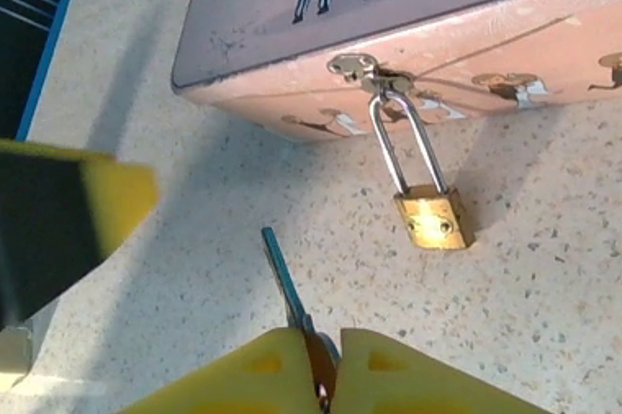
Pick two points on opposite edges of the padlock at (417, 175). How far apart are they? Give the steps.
Actual size ≈ 7.5 cm
Edge pixels: (381, 90), (449, 249)
Apparent size = √((449 − 381)² + (249 − 90)²) = 173 px
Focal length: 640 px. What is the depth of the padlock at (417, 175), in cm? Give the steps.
Distance from the camera = focal length × actual size ÷ apparent size = 640 × 7.5 ÷ 173 = 27.7 cm
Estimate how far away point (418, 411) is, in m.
0.07
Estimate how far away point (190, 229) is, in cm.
42.9
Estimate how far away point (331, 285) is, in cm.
32.2
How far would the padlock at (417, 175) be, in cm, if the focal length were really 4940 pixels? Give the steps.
Distance from the camera = focal length × actual size ÷ apparent size = 4940 × 7.5 ÷ 173 = 214.2 cm
